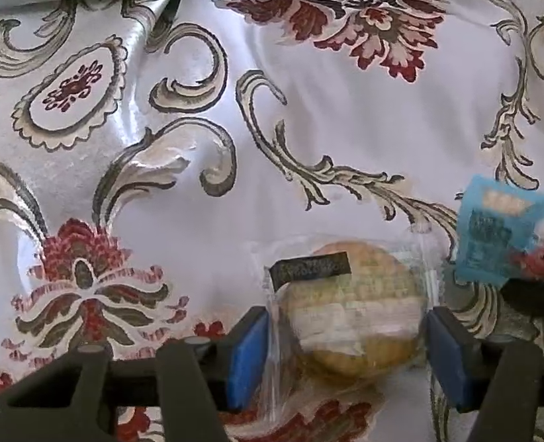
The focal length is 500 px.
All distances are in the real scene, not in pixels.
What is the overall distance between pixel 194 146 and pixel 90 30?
115mm

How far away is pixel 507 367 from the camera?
83 millimetres

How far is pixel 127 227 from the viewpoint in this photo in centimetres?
21.2

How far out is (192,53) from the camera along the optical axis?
0.799 feet

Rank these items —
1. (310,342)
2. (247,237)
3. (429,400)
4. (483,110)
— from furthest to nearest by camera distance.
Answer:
(483,110) > (247,237) > (429,400) > (310,342)

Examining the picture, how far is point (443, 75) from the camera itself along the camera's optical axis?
26.4 centimetres

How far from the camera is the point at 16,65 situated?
0.831 feet

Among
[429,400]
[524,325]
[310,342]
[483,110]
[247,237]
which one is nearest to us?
[310,342]

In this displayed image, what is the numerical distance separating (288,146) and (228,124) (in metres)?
0.034

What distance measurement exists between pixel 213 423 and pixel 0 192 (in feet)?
0.563

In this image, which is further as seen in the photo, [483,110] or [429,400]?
[483,110]

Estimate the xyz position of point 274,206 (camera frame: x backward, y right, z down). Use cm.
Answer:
(-23.2, 0.1, -0.7)

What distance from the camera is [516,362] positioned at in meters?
0.084

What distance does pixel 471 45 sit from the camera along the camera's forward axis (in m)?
0.270

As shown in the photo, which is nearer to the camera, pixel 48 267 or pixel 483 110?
pixel 48 267

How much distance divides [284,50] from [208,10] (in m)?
0.052

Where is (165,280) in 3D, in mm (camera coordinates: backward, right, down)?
(-207, -46, 26)

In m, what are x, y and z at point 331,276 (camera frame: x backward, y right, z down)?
(-0.156, 0.019, 0.018)

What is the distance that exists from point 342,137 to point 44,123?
15.2 centimetres

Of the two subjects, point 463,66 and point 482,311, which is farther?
point 463,66

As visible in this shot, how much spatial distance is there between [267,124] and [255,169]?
0.024 meters

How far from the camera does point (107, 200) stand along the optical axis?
0.681 feet

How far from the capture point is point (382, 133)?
25.9cm
